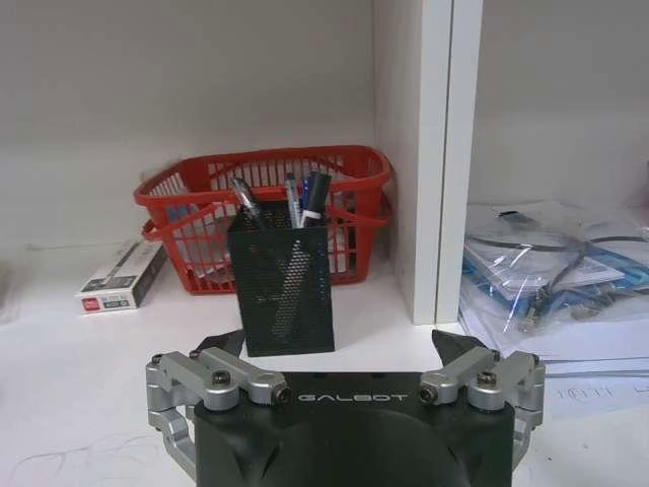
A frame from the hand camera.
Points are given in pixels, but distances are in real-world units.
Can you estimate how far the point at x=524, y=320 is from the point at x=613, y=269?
11.5 cm
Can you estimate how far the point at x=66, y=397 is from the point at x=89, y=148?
34.0 cm
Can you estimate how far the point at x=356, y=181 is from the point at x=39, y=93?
42.1 cm
